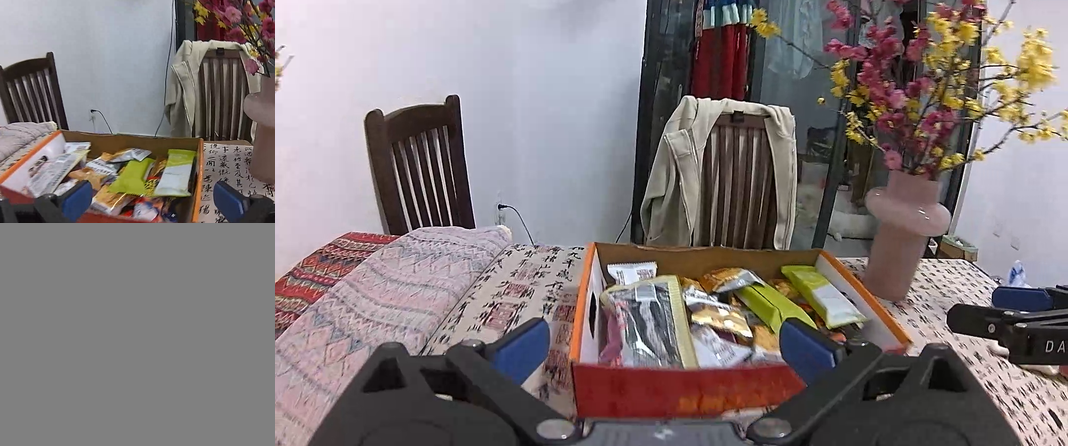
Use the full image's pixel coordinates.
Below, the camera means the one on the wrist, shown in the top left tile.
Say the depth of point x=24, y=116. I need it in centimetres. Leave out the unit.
99.5
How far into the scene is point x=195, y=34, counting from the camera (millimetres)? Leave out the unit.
1282
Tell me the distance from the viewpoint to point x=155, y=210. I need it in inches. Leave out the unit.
11.2
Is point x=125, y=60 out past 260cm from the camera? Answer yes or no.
No.
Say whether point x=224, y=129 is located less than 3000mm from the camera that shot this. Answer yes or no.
Yes.
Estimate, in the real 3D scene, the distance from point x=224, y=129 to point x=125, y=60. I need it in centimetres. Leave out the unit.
101.0
